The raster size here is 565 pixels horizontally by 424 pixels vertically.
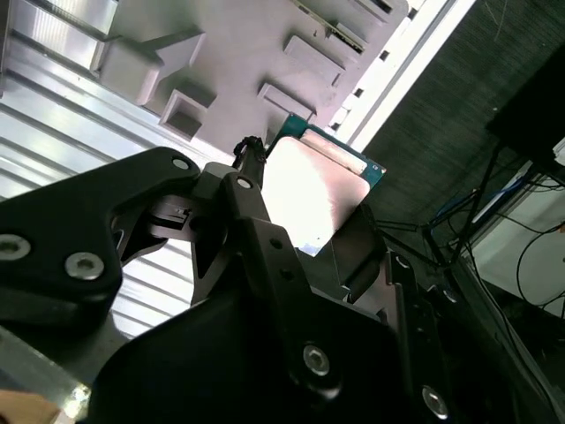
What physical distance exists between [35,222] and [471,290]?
1.20 meters

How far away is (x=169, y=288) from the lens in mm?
486

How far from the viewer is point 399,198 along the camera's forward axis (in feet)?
4.41

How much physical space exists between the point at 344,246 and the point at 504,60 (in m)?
1.23

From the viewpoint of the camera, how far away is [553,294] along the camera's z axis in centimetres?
141.6

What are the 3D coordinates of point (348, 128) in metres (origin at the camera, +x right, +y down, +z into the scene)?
(0.069, -0.083, 0.361)

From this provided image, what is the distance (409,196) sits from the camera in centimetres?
133.7

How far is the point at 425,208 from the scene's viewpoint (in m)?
1.36

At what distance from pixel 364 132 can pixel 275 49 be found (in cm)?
12.1

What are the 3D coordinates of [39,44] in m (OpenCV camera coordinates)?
(-0.230, -0.156, 0.328)

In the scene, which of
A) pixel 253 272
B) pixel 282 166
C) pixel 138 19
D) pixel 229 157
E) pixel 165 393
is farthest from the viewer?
pixel 229 157

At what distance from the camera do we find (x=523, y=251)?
1.29 m

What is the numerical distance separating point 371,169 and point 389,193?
124.8cm

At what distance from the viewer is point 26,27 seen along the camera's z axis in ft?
1.05

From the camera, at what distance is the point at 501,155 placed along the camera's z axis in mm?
1225

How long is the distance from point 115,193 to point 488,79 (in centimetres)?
130.2

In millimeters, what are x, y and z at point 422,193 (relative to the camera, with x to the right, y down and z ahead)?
(538, -58, 1331)

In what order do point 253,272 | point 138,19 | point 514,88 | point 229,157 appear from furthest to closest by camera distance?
point 514,88 > point 229,157 > point 138,19 > point 253,272

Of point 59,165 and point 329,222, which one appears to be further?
point 59,165

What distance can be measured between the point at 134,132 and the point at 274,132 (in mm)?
149

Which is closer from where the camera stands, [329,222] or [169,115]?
[329,222]

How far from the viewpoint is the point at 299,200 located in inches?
5.74

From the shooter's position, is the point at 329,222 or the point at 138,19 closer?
the point at 329,222
